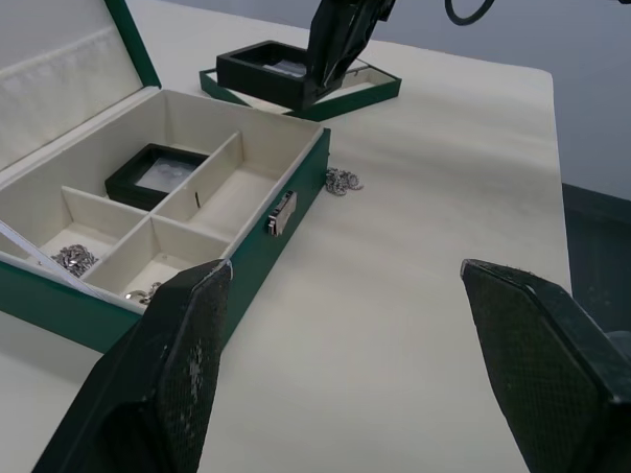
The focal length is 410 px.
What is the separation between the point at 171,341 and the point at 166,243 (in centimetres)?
23.9

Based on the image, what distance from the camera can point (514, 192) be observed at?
15.34 inches

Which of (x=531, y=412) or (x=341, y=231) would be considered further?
(x=341, y=231)

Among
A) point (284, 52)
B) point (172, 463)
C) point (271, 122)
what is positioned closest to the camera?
point (172, 463)

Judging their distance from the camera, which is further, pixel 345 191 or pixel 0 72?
pixel 345 191

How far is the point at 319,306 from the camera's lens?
282mm

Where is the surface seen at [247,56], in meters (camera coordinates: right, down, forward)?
(-0.049, -0.128, 0.287)

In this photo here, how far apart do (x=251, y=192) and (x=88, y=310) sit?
0.184m

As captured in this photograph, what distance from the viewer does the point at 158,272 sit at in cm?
28.5

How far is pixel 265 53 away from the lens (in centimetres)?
29.9

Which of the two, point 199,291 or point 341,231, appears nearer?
point 199,291

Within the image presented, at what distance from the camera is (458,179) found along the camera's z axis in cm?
40.1

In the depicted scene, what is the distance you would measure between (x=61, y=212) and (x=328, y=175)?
8.76 inches

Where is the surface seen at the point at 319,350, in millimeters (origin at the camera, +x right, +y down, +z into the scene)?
(2, 72, 258)

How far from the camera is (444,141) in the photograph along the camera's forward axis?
1.481 feet

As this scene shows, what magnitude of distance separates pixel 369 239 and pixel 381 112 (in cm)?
22.6

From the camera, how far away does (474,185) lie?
0.395 meters

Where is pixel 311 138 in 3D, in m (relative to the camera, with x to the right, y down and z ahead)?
(-0.003, -0.083, 0.344)

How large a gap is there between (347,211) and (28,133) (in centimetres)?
25.1

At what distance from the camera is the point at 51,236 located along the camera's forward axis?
30.0cm

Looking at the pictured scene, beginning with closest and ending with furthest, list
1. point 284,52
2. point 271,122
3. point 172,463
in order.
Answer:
1. point 172,463
2. point 284,52
3. point 271,122

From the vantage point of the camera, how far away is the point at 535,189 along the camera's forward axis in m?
0.396

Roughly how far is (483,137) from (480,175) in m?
0.082
